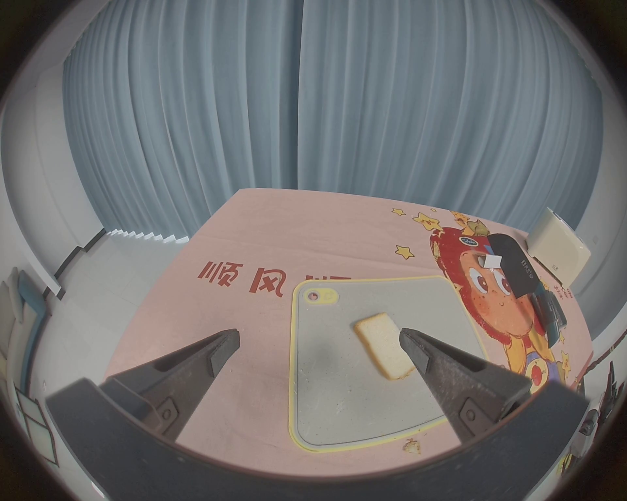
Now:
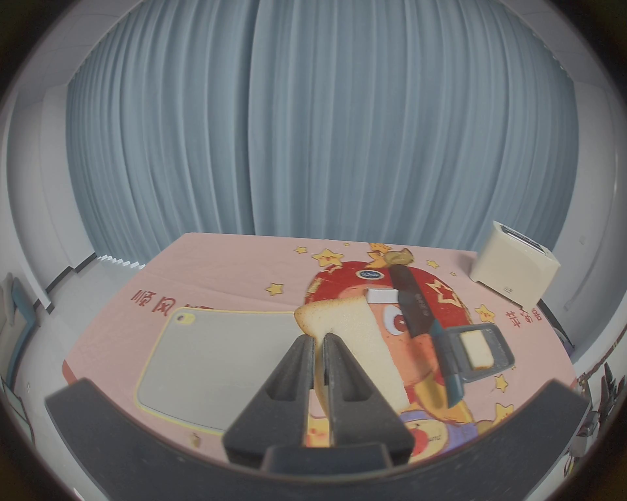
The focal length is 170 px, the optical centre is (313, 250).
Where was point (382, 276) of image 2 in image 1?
[477, 243]
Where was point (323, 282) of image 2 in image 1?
[440, 246]
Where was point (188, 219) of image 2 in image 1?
[215, 182]
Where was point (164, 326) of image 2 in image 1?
[294, 312]
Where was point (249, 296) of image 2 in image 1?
[384, 261]
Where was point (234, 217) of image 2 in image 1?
[271, 176]
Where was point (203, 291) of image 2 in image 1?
[321, 257]
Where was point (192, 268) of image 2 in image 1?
[282, 228]
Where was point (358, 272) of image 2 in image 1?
[459, 238]
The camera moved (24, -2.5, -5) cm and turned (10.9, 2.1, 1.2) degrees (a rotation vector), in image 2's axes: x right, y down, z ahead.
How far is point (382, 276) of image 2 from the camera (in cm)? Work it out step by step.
In image 1: (477, 243)
Lens distortion: too large to triangulate
Estimated depth ~ 39.1 cm
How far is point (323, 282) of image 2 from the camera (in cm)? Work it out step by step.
In image 1: (440, 246)
Lens distortion: too large to triangulate
Estimated depth ~ 37.0 cm
